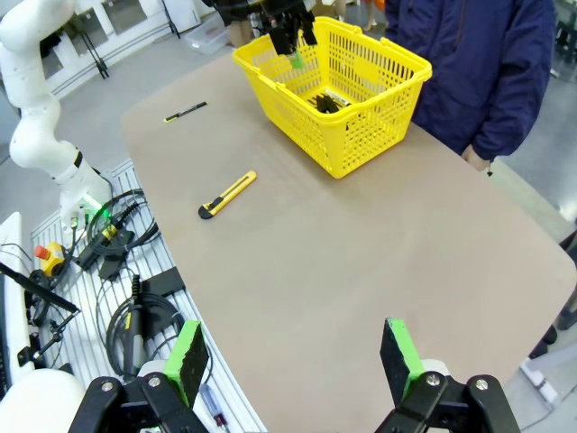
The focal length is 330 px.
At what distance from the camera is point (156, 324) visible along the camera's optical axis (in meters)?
0.577

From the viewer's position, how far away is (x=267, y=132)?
2.498 feet

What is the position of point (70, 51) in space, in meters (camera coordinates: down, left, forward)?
(-1.978, 2.362, 2.808)

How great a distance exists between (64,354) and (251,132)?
0.709 metres

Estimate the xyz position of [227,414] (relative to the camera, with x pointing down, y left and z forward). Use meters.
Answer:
(0.317, 0.088, 0.491)

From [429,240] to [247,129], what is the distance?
51.5cm

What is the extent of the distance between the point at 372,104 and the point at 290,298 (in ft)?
1.121

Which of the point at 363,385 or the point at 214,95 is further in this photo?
the point at 214,95

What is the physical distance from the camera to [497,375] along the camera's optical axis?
0.367 metres

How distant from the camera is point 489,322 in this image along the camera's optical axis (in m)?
0.410

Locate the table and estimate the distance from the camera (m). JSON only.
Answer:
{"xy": [361, 253], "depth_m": 0.541}

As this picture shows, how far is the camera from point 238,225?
655 mm

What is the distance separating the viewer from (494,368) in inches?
14.73

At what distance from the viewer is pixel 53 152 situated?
25.74 inches

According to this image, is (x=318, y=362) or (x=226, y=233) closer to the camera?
(x=318, y=362)

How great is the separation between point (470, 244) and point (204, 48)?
9.830 feet

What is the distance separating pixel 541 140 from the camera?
1462 mm

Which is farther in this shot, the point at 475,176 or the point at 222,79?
the point at 222,79
